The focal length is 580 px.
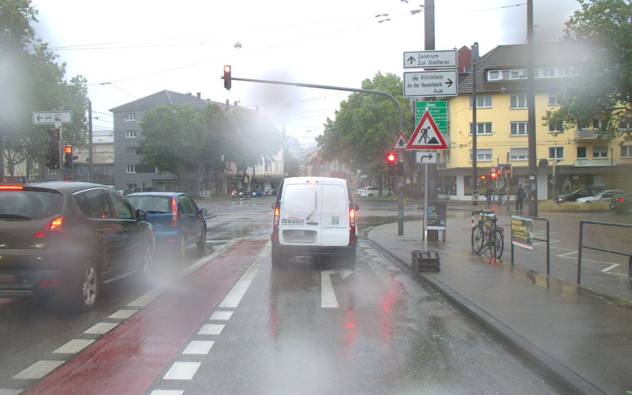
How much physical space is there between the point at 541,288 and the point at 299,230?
4.54 metres

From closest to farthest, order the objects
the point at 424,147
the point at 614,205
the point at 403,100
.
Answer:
the point at 424,147 → the point at 403,100 → the point at 614,205

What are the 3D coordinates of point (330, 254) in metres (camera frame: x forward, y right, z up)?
(11.37, 0.29, -1.06)

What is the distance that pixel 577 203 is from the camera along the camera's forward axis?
41.0 meters

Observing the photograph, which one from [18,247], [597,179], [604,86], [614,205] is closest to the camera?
[18,247]

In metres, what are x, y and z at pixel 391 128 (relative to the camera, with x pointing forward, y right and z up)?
(19.30, 2.51, 2.18)

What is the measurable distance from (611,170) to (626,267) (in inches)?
2274

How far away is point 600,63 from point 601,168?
2521cm

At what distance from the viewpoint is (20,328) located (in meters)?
6.63

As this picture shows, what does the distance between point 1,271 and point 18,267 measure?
18cm

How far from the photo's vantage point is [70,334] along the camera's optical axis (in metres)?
6.65

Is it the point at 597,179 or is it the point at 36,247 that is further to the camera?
the point at 597,179

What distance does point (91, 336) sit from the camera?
6244 mm

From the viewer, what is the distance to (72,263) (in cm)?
686

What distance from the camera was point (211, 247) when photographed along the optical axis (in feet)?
43.2

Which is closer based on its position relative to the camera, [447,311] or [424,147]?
[447,311]

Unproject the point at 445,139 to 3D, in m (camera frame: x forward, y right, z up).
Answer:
(11.22, 2.50, 1.06)

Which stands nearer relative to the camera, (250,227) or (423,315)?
(423,315)

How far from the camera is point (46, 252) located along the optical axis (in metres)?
6.68

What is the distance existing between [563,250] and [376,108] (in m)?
7.31

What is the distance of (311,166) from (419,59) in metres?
9.06

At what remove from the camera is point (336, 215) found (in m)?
11.4

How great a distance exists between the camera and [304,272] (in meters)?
11.2
